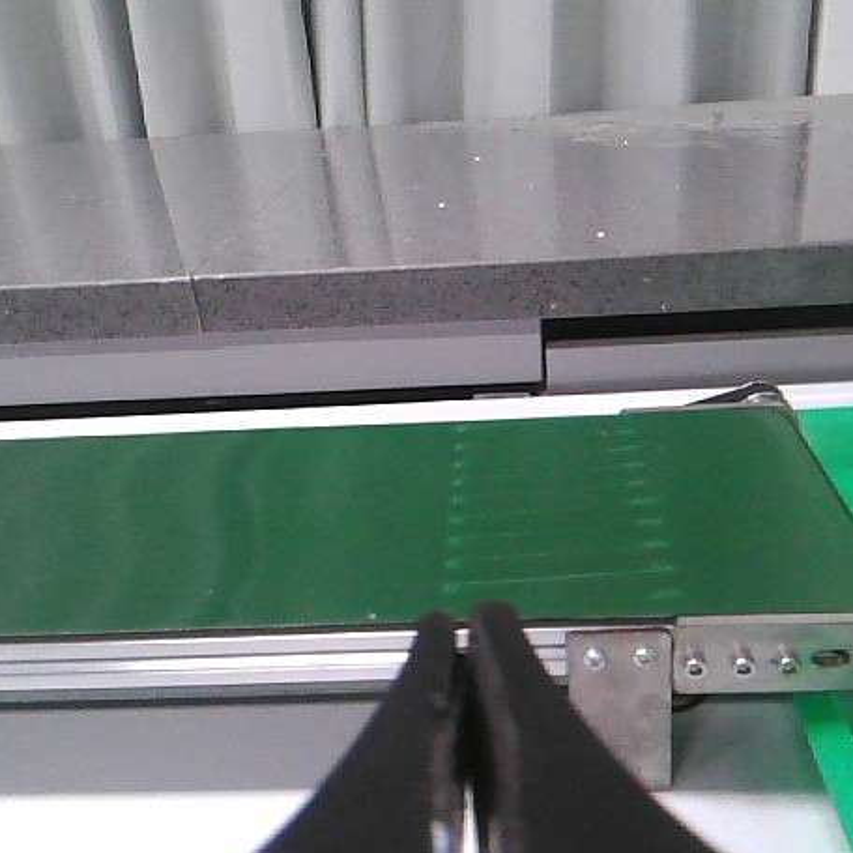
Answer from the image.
In the camera view, which side of the metal bracket @ <620, 668>, right or left, faces away from the gripper? right
If I poke the metal bracket @ <620, 668> on its right side, will it slide toward the centre of the photo? yes
